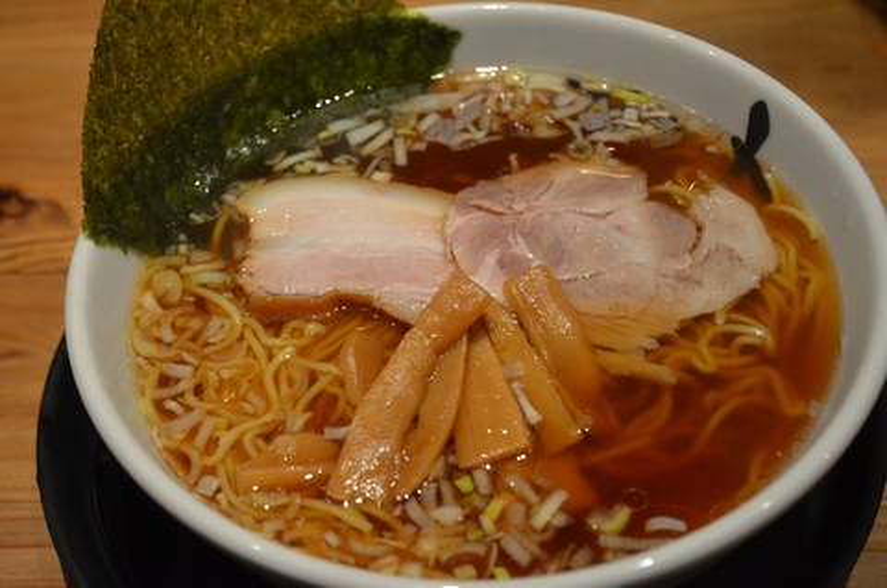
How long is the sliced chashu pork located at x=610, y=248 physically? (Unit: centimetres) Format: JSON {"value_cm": 8.2}
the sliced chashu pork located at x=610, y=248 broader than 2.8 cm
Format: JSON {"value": true}
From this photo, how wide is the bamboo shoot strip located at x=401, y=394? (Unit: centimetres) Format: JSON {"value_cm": 1.1}
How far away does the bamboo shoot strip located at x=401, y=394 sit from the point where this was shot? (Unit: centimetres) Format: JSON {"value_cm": 30.6}
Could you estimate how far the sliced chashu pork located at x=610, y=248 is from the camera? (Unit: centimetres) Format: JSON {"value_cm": 34.8}
